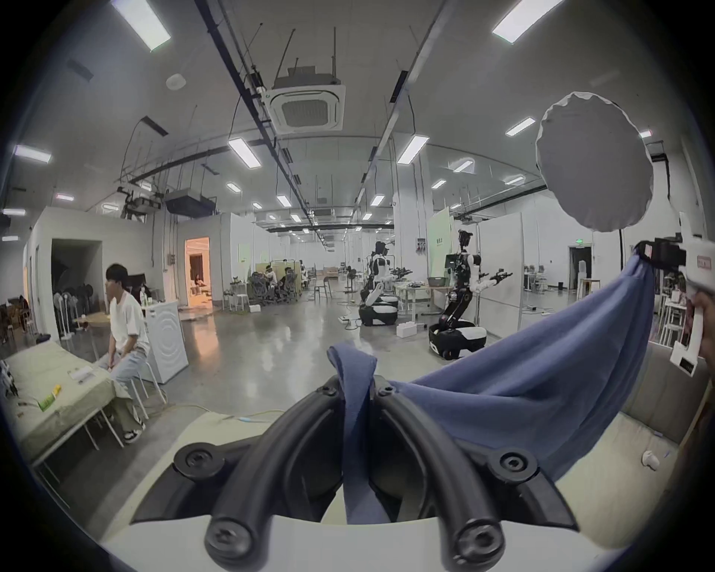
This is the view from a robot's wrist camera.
In this picture, how far from the camera is pixel (494, 256)? Round it.
2.7 m.
Compute the depth of pixel (414, 149) in camera coordinates. Round it.
3.6 m.
Pixel (434, 355) — depth? Round it.
2.5 m.
Where along the depth axis is pixel (470, 312), counting from the camera? Round it.
3.4 m.
What distance separates pixel (420, 180) from the camera? Round it.
5.7 m.
Estimate how far from the lens pixel (422, 214) is. Round it.
5.8 m.
